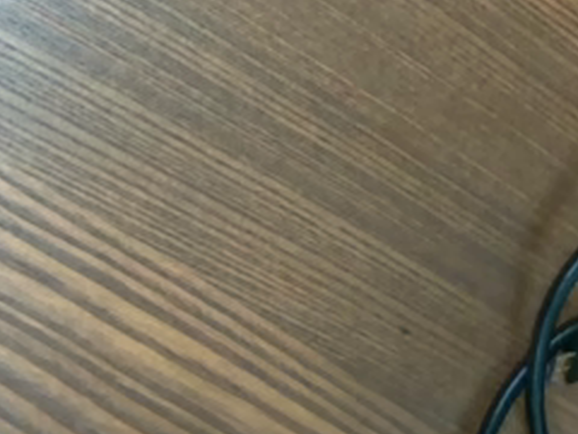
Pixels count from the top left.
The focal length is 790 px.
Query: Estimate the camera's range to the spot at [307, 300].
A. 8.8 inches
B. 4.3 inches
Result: A
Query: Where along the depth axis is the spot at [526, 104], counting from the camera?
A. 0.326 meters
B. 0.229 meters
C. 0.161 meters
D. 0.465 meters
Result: B
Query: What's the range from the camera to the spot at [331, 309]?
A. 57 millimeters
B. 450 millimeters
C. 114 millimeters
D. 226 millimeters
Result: D
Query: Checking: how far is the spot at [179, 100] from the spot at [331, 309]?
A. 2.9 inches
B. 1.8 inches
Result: A
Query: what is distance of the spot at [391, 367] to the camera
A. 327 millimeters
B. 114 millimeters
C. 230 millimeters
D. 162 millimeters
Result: C
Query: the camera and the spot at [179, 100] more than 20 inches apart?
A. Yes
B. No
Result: B
